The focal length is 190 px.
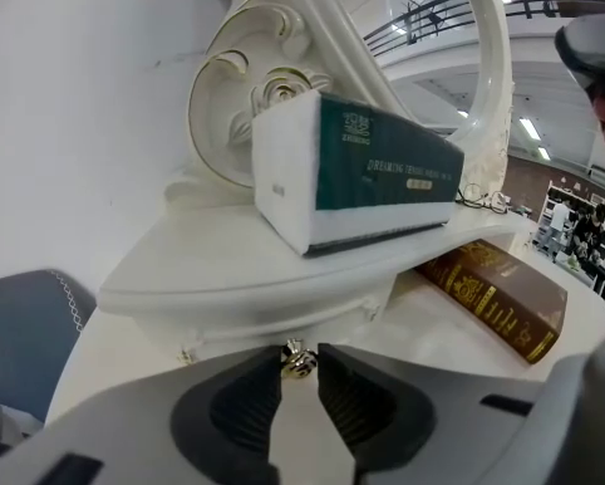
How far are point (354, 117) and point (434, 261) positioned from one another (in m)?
0.23

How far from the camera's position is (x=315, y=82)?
0.16m

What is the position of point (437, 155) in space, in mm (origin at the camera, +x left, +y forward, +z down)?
(-96, 114, -63)

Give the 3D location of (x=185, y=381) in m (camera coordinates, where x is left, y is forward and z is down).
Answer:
(0.043, 0.052, 0.050)

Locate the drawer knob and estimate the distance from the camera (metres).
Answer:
(299,365), 0.093 metres

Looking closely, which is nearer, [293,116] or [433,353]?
[293,116]

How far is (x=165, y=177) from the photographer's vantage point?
186 millimetres

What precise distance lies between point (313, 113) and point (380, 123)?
0.124 feet

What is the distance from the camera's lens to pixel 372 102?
0.18 meters

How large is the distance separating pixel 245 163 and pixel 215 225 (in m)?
0.08

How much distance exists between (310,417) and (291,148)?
165 mm

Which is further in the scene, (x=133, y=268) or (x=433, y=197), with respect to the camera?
(x=433, y=197)

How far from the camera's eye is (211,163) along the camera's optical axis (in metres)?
0.17

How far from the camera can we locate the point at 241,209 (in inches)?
7.19

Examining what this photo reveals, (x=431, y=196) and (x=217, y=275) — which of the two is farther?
(x=431, y=196)

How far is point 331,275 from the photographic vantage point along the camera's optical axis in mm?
90

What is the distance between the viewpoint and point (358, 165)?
8.5cm

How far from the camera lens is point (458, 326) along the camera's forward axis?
165 mm
